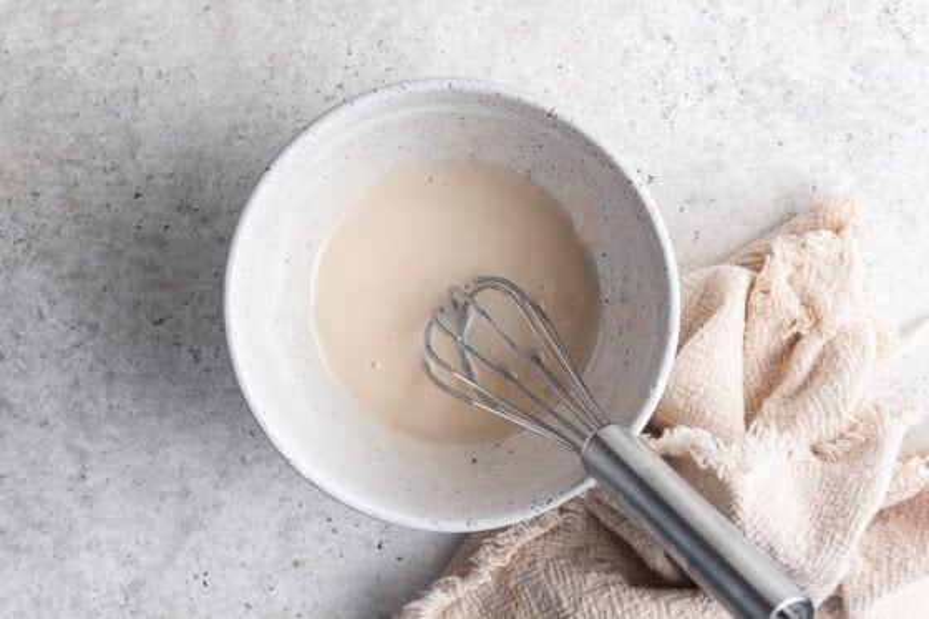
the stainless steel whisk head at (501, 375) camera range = 69.0 centimeters.
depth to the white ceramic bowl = 69.9 centimeters.
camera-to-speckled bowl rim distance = 65.5 centimeters.
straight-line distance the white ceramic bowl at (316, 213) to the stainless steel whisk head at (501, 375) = 10.2 centimeters.
